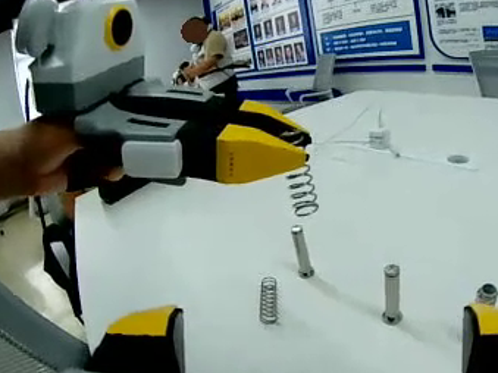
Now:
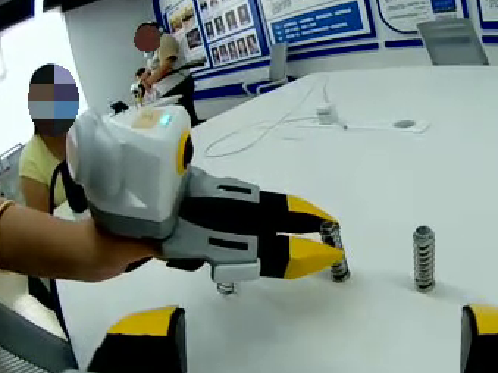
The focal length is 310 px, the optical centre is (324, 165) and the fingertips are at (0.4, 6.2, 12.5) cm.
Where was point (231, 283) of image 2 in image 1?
[275, 312]
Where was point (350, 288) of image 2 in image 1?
[400, 330]
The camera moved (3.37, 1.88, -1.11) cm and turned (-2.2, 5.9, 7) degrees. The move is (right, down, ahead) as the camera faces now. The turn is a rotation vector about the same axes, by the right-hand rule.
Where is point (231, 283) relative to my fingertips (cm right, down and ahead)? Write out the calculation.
Match in image 1: (275, 312)
Lens distortion: too large to triangulate
Estimated depth ≈ 26.9 cm
Right of the camera ≈ -8.8 cm
Down from the camera ≈ 11.2 cm
Offset = (right, down, depth) − fingertips = (-8.8, 11.2, 26.9) − (0.4, 6.2, 12.5) = (-9.2, 5.0, 14.4) cm
Between the fingers? no
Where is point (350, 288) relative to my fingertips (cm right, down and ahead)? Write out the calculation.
Match in image 1: (400, 330)
Lens distortion: too large to triangulate
Estimated depth ≈ 24.2 cm
Right of the camera ≈ 2.2 cm
Down from the camera ≈ 10.2 cm
Offset = (right, down, depth) − fingertips = (2.2, 10.2, 24.2) − (0.4, 6.2, 12.5) = (1.8, 4.0, 11.7) cm
Between the fingers? no
